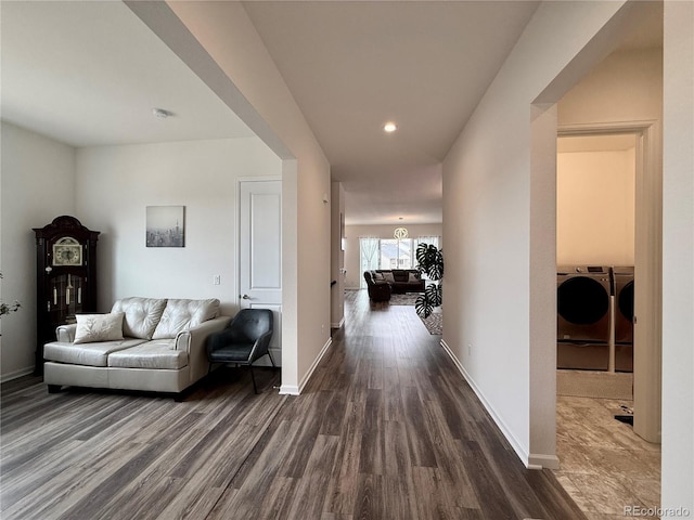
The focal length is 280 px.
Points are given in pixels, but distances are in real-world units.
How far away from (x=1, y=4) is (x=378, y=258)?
11.7 metres

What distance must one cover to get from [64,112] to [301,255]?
9.62 feet

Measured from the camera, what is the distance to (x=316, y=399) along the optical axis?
8.74 feet

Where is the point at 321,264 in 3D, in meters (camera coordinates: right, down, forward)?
(-0.36, 0.07, 3.88)

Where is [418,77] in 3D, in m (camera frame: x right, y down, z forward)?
(0.60, -1.53, 2.31)

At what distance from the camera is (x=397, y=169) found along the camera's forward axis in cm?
471

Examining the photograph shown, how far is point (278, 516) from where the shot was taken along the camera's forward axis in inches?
56.5

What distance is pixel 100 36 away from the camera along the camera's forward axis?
193 centimetres

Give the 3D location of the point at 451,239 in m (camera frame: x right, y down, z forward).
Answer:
(1.43, -0.27, 3.77)

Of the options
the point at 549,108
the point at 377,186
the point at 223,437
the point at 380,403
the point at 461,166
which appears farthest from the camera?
the point at 377,186

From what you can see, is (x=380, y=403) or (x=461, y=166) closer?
(x=380, y=403)

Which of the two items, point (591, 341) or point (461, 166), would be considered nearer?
point (591, 341)

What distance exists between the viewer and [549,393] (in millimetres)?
1735

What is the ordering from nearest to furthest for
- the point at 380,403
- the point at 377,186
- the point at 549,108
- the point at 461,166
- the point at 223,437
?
1. the point at 549,108
2. the point at 223,437
3. the point at 380,403
4. the point at 461,166
5. the point at 377,186

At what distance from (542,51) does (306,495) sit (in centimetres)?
291

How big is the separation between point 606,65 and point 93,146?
5.66m

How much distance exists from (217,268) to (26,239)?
2.23 meters

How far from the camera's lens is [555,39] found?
1495mm

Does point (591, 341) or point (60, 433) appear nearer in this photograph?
point (60, 433)

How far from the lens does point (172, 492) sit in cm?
159

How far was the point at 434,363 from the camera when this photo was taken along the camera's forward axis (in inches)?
141

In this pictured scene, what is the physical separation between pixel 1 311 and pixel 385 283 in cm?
801

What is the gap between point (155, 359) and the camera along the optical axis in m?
2.68
